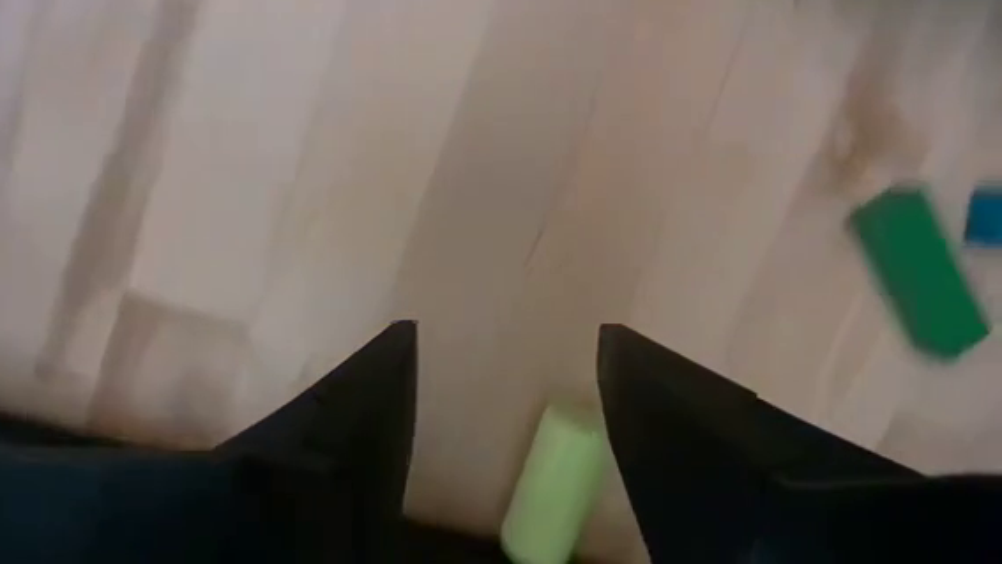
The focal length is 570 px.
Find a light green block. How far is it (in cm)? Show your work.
Location: (557, 480)
Endpoints: (520, 472), (594, 499)
Size in pixels = √((594 − 520)² + (499 − 472)²) = 79 px
Actual size ≈ 3.1 cm
Distance = focal length × actual size / size in pixels = 570 × 3.1 / 79 = 22.4 cm
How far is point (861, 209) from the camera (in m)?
0.236
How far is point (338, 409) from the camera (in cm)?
7.1
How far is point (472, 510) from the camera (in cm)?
24.6
